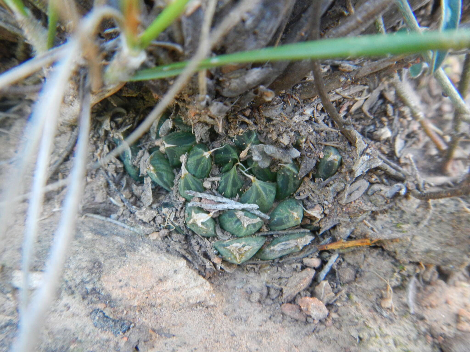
Q1. Range to the clustered leaf rosette?
A1. 0.083 meters.

Q2. How much is the distance from the green succulent leaf at pixel (284, 245) to the brown rock fragment at pixel (297, 284)?
A2. 0.011 meters.

Q3. Say whether the brown rock fragment at pixel (297, 284) is located less than 0.12 meters from the camera that shot this. Write 1 for yes and 0 for no.
A3. 1

Q4. How far away from the viewer does the small pebble at pixel (313, 308) sit?
A4. 0.083 meters.

Q5. At what distance from the camera does the green succulent leaf at pixel (284, 245) appear?
A5. 0.086 meters.

